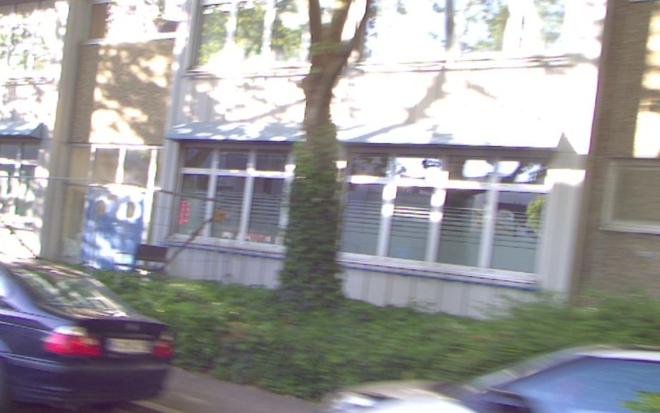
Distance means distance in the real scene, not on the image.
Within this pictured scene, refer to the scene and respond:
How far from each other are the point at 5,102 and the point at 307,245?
12742 mm

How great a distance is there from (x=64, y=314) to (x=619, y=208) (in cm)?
991

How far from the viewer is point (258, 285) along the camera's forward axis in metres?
13.7

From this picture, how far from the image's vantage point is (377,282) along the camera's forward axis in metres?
13.6

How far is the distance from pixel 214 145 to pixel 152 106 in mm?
2554

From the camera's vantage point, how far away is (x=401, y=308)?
435 inches

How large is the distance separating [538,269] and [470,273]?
118 cm

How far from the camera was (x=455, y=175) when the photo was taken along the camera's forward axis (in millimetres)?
16343

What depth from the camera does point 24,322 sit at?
5735mm

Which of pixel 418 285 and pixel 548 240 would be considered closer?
pixel 548 240

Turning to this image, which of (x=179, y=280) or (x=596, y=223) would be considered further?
(x=179, y=280)

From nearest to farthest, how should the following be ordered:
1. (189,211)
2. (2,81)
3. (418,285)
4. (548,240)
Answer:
1. (548,240)
2. (418,285)
3. (189,211)
4. (2,81)

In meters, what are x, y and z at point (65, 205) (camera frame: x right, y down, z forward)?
(-7.08, -0.04, 18.42)

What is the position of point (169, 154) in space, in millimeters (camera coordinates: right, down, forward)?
(-3741, -1142, 16247)

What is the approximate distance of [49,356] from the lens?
554 cm

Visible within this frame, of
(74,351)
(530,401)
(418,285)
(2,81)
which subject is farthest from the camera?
(2,81)

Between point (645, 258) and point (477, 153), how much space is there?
3278 millimetres

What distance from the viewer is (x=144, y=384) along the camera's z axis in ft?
20.6

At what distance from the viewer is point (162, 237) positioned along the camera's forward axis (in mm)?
15982

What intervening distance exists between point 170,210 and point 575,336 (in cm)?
1049

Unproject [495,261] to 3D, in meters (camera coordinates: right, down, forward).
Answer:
(2.93, 0.97, 12.87)

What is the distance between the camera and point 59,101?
1821cm
